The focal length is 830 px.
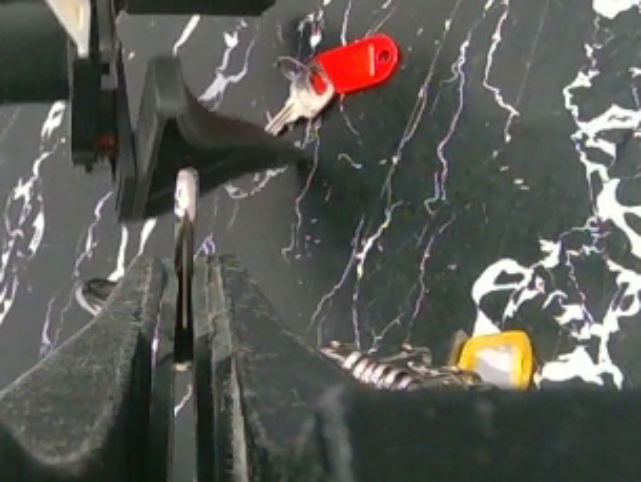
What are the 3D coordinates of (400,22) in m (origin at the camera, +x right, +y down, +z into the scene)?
(0.034, -0.094, 0.355)

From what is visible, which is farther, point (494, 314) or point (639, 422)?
point (494, 314)

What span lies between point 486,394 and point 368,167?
1.030ft

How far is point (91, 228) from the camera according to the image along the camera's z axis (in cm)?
45.5

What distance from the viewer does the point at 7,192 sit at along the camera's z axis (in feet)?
1.709

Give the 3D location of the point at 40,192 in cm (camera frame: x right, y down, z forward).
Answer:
(-17.3, -2.9, 49.6)

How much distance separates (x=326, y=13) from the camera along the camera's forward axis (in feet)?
1.252

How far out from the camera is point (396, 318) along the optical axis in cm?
32.5

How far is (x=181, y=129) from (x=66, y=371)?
199 millimetres

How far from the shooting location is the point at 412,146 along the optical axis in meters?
0.337

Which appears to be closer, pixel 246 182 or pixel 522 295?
pixel 522 295

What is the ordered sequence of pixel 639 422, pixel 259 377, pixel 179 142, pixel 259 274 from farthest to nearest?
1. pixel 259 274
2. pixel 179 142
3. pixel 259 377
4. pixel 639 422

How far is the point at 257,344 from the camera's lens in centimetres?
10.0

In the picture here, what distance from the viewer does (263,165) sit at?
14.02 inches

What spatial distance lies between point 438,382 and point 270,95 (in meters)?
0.160

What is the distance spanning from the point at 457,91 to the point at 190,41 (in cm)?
17.3

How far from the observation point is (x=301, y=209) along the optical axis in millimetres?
365

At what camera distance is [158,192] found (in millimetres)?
328

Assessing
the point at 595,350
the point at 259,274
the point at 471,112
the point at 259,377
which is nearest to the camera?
the point at 259,377

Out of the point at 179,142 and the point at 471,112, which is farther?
the point at 471,112

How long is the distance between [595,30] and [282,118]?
0.142 meters

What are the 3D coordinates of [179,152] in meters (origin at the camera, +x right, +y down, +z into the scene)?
(-0.053, -0.033, 0.308)

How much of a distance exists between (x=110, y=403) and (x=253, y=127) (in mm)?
258
